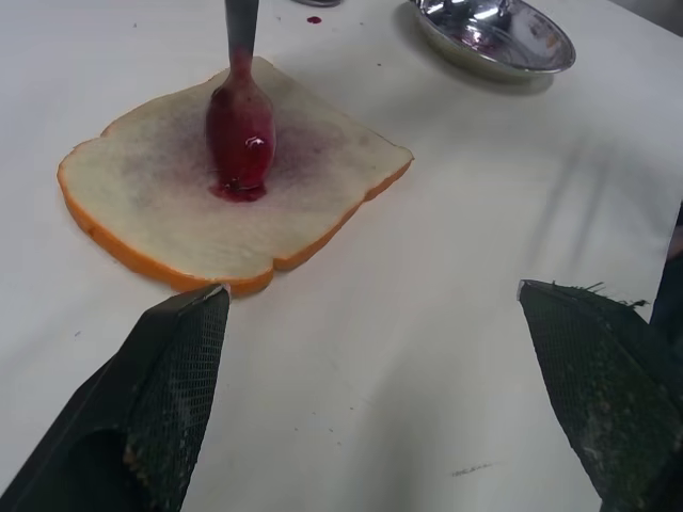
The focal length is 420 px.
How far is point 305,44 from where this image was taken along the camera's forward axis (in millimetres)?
278

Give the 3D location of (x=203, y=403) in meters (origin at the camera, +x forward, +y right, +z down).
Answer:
(0.080, -0.026, 0.027)

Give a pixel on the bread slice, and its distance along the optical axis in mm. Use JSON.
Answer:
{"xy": [228, 207], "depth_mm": 167}

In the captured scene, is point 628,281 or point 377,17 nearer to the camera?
point 628,281

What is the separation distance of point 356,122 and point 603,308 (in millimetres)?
172

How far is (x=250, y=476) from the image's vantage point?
4.78 inches

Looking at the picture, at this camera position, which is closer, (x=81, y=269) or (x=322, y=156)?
(x=81, y=269)

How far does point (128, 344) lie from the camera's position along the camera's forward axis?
0.068 m

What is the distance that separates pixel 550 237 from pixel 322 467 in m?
0.168

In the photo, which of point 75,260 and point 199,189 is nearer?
point 75,260

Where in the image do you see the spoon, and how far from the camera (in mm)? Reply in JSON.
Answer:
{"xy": [241, 122], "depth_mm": 152}

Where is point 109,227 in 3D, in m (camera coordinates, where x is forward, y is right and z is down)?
(0.148, -0.082, -0.012)

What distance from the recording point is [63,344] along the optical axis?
13.0cm

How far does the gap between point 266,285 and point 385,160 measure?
9.2 cm

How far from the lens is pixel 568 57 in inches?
12.62

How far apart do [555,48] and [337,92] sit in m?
0.203

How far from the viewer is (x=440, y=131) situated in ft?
0.838

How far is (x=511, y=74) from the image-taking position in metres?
0.300

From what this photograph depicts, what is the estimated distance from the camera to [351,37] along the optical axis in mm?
300
